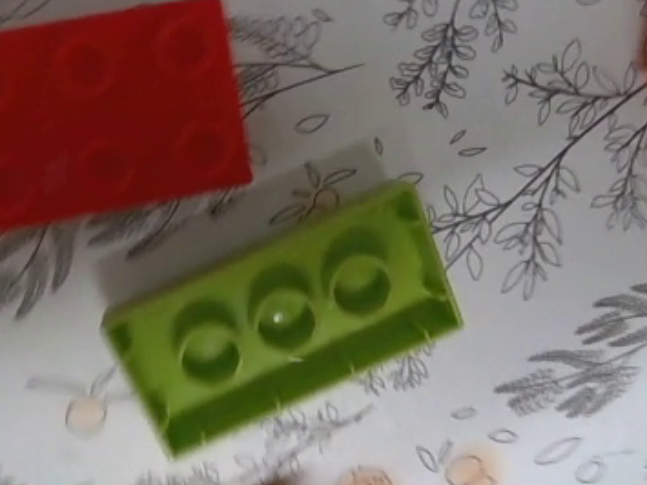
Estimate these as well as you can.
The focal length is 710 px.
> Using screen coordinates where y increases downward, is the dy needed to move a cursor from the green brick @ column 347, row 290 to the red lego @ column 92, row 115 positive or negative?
Negative
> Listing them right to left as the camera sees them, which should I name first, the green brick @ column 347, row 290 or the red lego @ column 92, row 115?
The green brick
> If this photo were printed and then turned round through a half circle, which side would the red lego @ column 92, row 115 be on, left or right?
Right
